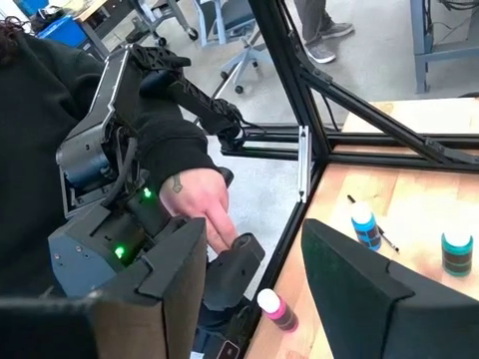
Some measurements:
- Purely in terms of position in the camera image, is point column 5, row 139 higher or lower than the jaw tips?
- higher
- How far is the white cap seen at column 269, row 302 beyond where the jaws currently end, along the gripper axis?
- 26.3 centimeters
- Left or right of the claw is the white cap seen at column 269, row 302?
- right
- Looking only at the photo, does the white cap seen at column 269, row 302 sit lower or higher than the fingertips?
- lower
